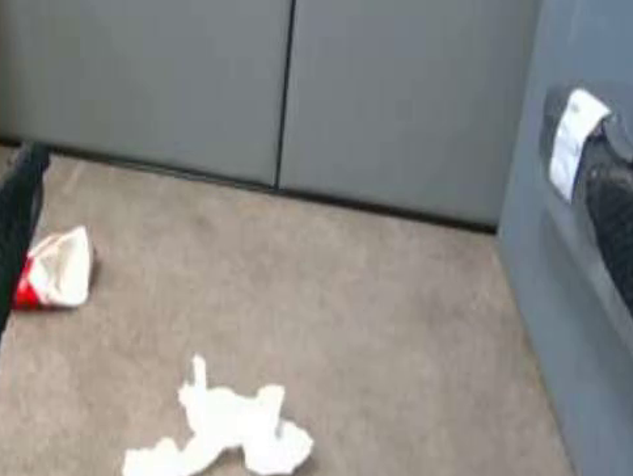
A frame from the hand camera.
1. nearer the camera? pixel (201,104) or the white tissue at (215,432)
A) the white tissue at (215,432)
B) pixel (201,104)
A
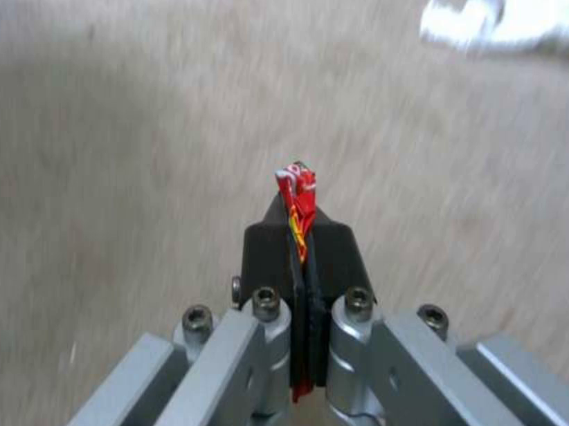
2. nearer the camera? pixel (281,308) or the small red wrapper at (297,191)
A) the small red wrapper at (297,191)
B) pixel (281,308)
B
